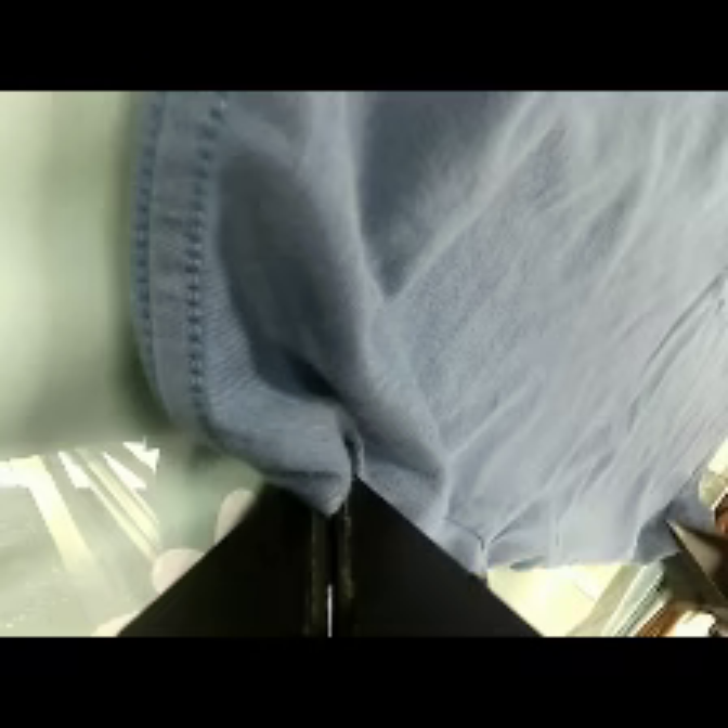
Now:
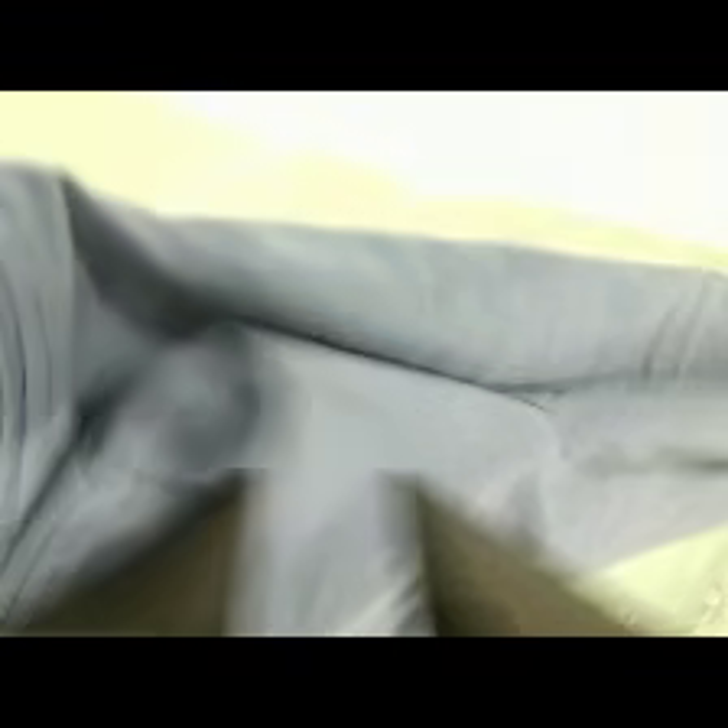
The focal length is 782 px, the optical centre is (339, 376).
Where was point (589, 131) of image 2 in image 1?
out of view
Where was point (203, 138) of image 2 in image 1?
out of view
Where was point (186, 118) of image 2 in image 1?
out of view
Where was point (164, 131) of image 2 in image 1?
out of view
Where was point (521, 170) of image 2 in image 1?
out of view
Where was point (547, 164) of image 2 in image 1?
out of view
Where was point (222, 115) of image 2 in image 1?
out of view
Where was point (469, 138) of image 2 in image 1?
out of view
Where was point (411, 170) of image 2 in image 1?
out of view
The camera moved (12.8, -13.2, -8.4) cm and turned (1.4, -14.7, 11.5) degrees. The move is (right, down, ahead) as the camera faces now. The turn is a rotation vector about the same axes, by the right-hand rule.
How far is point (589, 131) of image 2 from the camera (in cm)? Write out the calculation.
In image 1: out of view, so can't triangulate
Depth ≈ 28.4 cm
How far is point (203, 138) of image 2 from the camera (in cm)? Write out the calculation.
In image 1: out of view, so can't triangulate
Depth ≈ 19.4 cm
